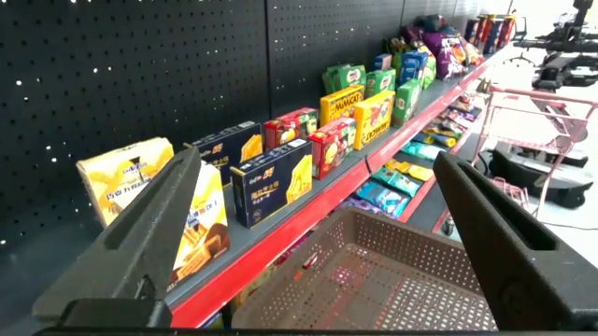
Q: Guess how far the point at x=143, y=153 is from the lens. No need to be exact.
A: It's about 424 mm away.
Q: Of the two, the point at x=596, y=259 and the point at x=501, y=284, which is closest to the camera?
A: The point at x=501, y=284, it seems.
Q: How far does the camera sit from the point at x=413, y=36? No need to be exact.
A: I'd say 1243 mm.
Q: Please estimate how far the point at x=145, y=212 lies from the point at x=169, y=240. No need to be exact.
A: Best guess: 12 mm.
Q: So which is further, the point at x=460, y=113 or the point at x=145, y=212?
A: The point at x=460, y=113, it's more distant.
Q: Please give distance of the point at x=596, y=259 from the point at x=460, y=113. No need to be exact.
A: Looks like 1012 mm.
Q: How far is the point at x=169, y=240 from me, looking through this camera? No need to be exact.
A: Depth: 92 mm.
